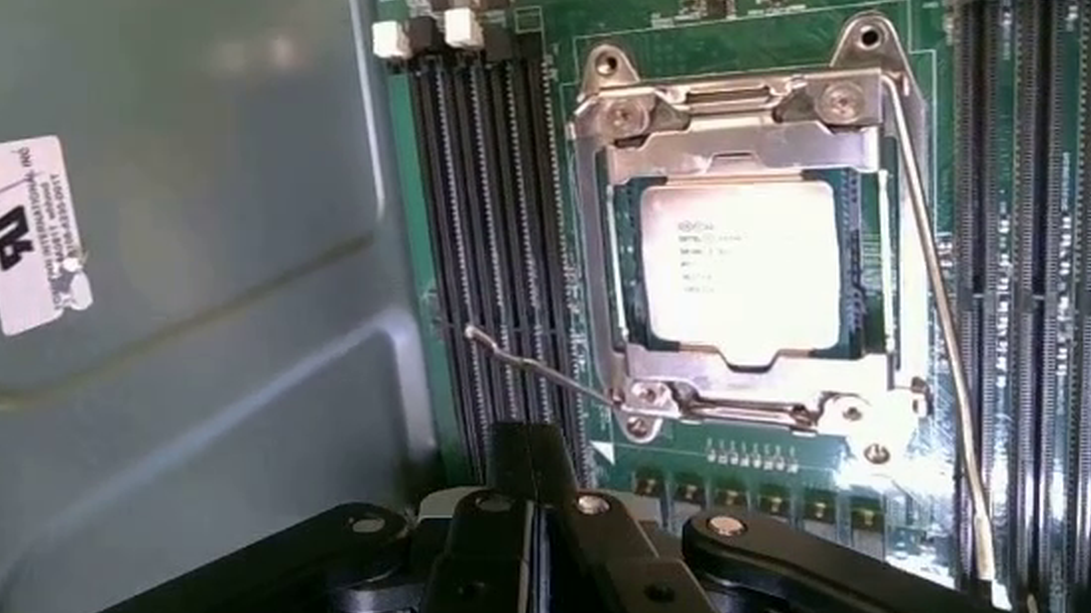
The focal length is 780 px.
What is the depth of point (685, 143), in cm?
17.7
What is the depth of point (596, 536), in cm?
9.8
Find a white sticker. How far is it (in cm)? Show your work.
Location: (16, 179)
Edges: (9, 144), (47, 322)
Apparent span = sqrt((47 - 9)**2 + (322 - 144)**2) = 182 px
Real span ~ 3.0 cm
Distance = focal length * real span / apparent span = 780 * 3.0 / 182 = 12.9 cm
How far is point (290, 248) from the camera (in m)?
0.186
